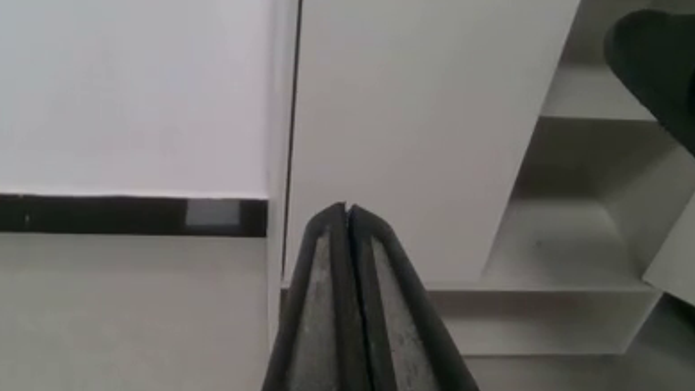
1. Pick the farther one: the spot at (385, 93) or the spot at (669, 370).
The spot at (669, 370) is farther.
2. Estimate the depth separation of the spot at (6, 368) relative to the spot at (535, 75). (in cm)
That's about 9.3 cm.
3. Between the spot at (642, 259) and the spot at (443, 88), what's closest to the camera?
The spot at (443, 88) is nearer.
4. In this image, is the spot at (36, 56) over 100 cm away from the camera?
nope
5. how far away is the spot at (36, 56) from the spot at (669, 370)
(in cm)
Somewhere around 84.9 cm.
